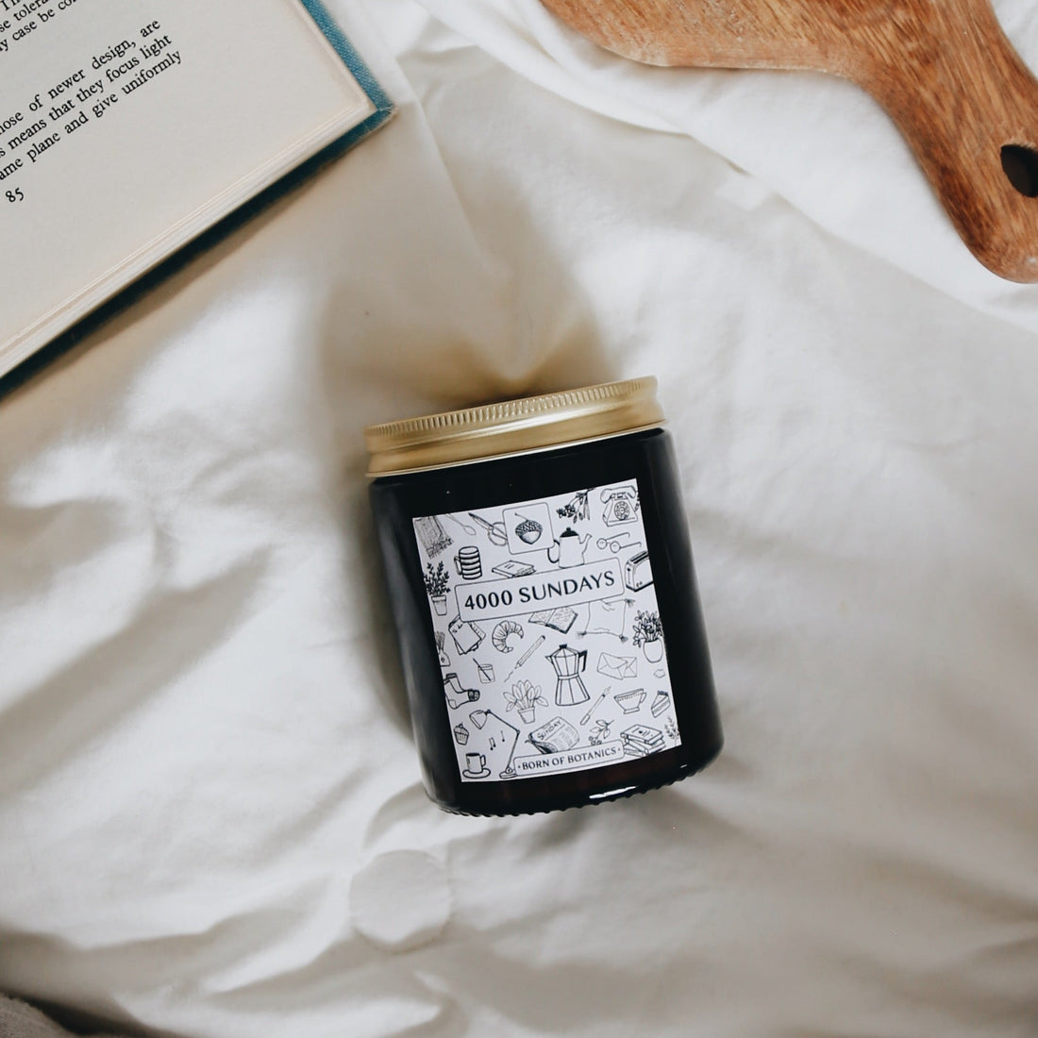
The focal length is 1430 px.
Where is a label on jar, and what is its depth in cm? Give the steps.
Location: (547, 634)
Edges: (522, 501), (574, 769)
Span in pixels = √((574 - 522)² + (769 - 501)²) = 273 px
Physical span ≈ 5.9 cm
Distance from the camera = focal length × physical span / span in pixels = 1430 × 5.9 / 273 = 30.9 cm
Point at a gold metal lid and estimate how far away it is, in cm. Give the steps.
Location: (514, 426)
Edges: (369, 452), (657, 402)
Span in pixels = √((657 - 369)² + (452 - 402)²) = 292 px
Physical span ≈ 6.3 cm
Distance from the camera = focal length × physical span / span in pixels = 1430 × 6.3 / 292 = 30.9 cm
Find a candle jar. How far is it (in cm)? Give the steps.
Location: (543, 599)
Edges: (509, 403), (580, 805)
Span in pixels = √((580 - 509)² + (805 - 403)²) = 408 px
Physical span ≈ 8.8 cm
Distance from the camera = focal length × physical span / span in pixels = 1430 × 8.8 / 408 = 30.8 cm
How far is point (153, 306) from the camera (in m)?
0.352
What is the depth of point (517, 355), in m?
0.358
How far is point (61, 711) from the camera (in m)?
0.352
